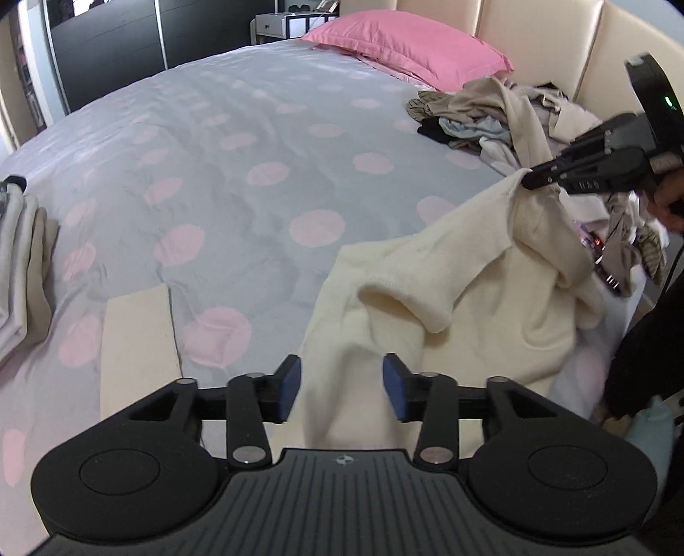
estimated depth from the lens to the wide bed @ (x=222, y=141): 0.541 m.
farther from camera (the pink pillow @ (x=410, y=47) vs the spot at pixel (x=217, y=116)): The pink pillow @ (x=410, y=47).
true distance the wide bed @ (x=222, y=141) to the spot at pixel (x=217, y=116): 0.155 m.
